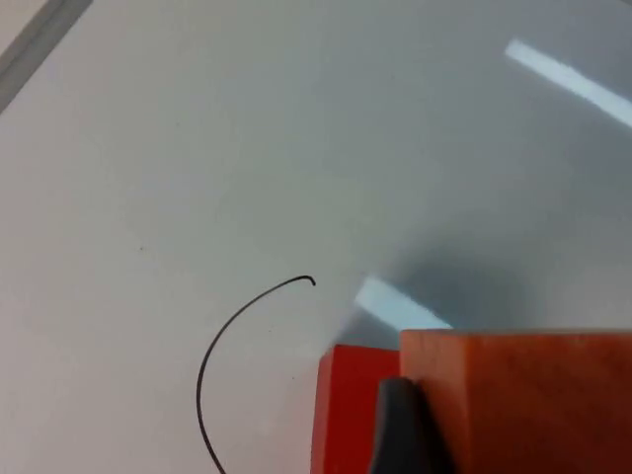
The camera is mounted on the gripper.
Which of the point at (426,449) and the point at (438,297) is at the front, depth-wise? point at (426,449)
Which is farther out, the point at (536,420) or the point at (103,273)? point at (103,273)
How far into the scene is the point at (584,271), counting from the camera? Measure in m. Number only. 0.271
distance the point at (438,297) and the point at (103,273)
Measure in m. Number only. 0.143
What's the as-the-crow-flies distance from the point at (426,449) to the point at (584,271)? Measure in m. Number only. 0.212
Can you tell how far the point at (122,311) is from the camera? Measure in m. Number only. 0.252
